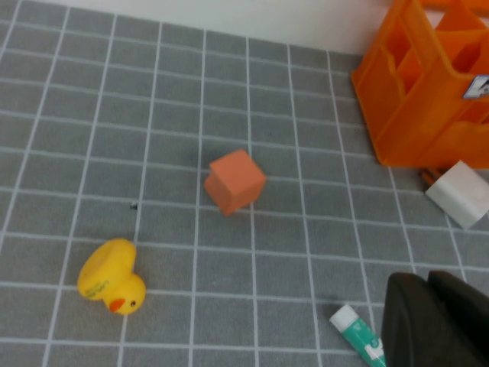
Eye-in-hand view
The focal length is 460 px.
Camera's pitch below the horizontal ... 54°
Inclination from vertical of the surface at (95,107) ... 90°
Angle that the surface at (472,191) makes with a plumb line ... 83°
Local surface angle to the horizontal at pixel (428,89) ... 85°
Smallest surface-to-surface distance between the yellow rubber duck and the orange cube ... 8.8 cm
